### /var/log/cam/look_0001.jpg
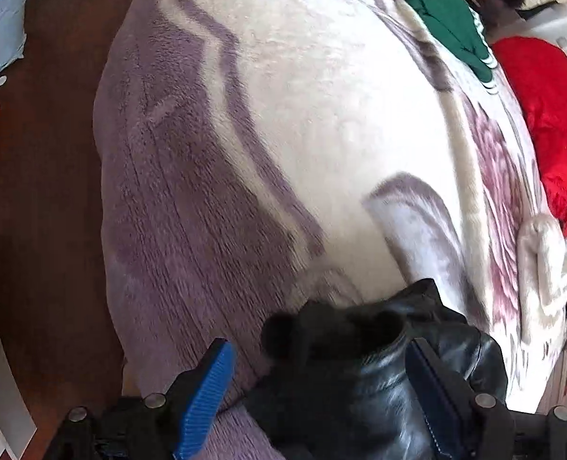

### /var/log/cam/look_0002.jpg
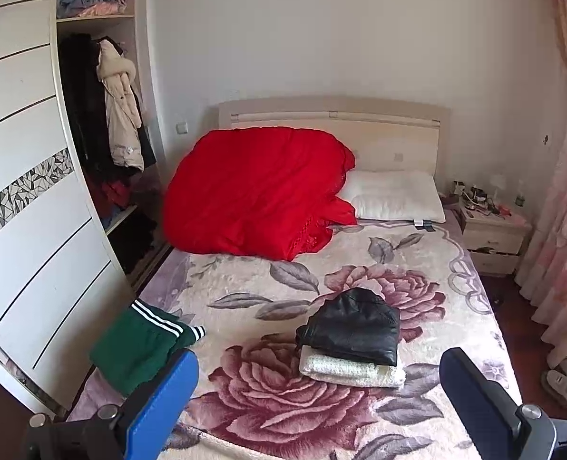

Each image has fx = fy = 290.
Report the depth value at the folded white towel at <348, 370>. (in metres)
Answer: 0.62 m
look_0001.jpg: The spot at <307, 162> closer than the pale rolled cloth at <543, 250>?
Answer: yes
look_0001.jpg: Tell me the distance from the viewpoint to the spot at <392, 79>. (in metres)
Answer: 0.31 m
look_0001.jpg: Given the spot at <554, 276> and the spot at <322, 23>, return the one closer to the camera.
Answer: the spot at <322, 23>
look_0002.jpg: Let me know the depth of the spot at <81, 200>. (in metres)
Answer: 1.17 m
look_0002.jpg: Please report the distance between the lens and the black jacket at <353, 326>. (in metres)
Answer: 0.67 m
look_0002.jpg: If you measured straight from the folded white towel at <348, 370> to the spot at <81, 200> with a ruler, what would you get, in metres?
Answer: 1.36 m
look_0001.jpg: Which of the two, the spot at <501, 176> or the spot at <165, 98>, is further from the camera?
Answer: the spot at <501, 176>
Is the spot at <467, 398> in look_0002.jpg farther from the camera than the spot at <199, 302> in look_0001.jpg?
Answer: no
